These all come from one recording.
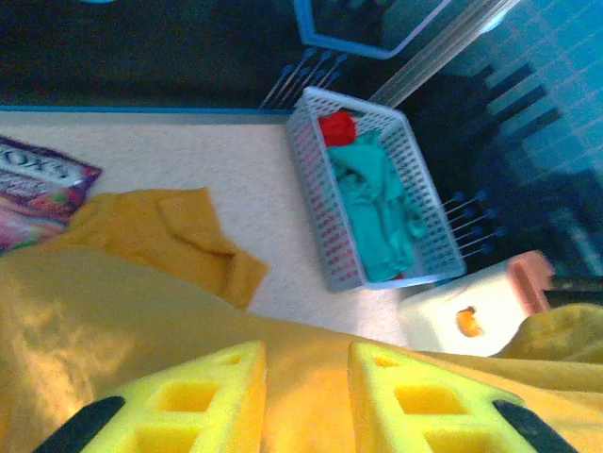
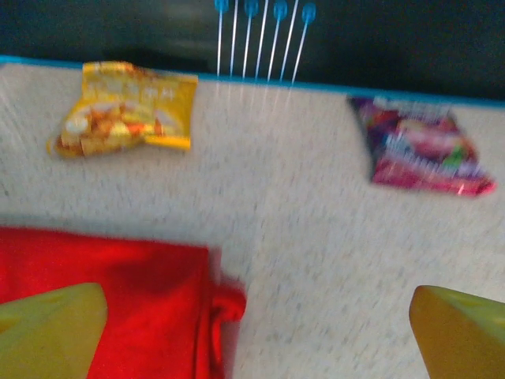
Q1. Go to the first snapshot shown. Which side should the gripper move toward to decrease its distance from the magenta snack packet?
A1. left

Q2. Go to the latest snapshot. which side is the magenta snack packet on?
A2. right

